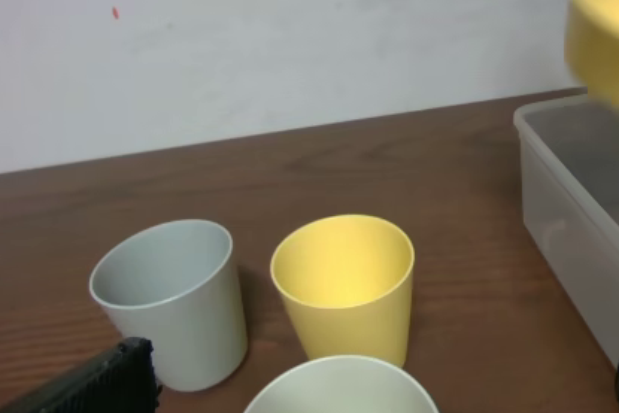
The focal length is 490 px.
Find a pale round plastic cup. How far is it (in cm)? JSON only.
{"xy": [161, 285], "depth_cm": 30.5}
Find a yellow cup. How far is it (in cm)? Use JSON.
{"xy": [340, 264], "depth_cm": 30.0}
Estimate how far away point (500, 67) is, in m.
0.583
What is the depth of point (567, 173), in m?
0.289
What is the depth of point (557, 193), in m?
0.307
